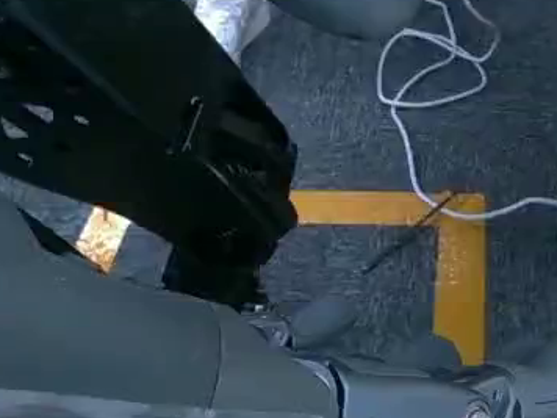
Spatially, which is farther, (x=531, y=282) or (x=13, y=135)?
(x=531, y=282)

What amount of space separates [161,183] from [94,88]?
79 millimetres

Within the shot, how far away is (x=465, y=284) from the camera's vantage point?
0.941m

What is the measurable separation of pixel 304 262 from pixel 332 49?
0.505 metres

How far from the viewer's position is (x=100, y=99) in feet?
1.214

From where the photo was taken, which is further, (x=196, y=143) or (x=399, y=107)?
(x=399, y=107)

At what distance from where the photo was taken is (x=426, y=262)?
0.975 meters

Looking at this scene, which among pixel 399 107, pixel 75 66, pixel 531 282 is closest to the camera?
pixel 75 66

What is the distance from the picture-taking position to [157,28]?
1.325 feet

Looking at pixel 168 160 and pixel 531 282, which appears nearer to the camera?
pixel 168 160

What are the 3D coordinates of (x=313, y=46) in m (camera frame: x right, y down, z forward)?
(0.070, -0.321, 1.335)

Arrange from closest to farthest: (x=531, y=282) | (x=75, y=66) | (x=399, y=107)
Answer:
1. (x=75, y=66)
2. (x=531, y=282)
3. (x=399, y=107)

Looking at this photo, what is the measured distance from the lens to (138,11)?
394mm

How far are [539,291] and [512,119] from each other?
365mm

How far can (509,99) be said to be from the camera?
3.885ft

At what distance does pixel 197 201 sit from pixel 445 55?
990mm

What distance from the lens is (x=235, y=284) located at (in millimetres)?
503

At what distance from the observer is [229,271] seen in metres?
0.497

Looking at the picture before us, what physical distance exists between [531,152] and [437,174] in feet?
0.560

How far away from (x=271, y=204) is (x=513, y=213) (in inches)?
26.14

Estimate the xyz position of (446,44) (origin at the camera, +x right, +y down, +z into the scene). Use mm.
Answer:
(336, -332, 1316)

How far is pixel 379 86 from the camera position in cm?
124.3

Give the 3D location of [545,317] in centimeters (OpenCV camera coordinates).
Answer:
(36.5, 15.1, 89.3)
